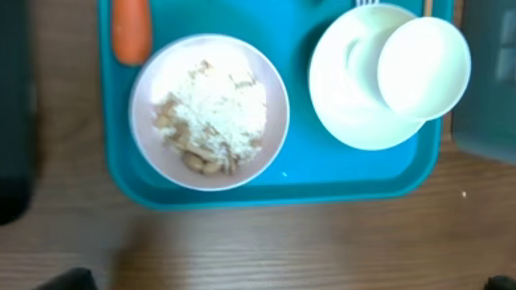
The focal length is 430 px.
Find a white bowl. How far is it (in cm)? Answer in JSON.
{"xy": [155, 90], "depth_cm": 34.8}
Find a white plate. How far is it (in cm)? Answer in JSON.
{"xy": [359, 119], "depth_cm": 38.9}
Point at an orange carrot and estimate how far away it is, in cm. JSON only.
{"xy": [132, 19], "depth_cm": 31.9}
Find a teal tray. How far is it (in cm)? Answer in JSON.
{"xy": [279, 17], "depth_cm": 37.2}
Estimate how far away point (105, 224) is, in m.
0.373
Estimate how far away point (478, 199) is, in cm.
46.3
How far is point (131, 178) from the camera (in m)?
0.358
